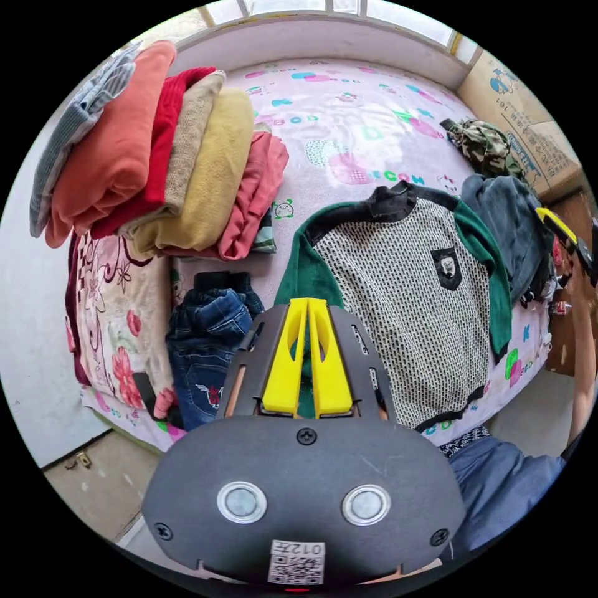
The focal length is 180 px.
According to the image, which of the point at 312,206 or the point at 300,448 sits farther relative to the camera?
the point at 312,206

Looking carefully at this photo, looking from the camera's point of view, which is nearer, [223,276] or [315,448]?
[315,448]

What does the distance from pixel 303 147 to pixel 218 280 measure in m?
0.518

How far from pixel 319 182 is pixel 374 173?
186mm

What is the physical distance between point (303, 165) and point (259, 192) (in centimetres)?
23.0

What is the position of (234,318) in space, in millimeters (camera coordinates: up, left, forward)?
(-28, 137, 339)

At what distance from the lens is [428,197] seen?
0.415m

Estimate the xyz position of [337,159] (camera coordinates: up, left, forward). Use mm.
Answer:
(468, -114, 446)

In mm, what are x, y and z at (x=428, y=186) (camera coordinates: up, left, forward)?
(407, -437, 425)

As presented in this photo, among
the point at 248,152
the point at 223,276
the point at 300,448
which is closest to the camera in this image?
the point at 300,448

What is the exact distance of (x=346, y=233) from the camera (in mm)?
430

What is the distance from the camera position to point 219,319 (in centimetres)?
33.9

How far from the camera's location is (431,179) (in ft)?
1.393

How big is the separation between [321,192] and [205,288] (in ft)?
1.370

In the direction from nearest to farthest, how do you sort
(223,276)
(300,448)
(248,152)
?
(300,448) → (248,152) → (223,276)

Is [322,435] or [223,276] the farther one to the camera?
[223,276]

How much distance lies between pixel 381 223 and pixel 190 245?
0.451m

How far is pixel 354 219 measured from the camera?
433mm

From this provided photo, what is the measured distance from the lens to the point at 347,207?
424mm

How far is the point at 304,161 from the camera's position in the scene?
1.482 ft

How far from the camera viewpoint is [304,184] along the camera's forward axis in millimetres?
450

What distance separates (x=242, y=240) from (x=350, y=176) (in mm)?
384

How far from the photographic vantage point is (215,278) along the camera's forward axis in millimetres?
410
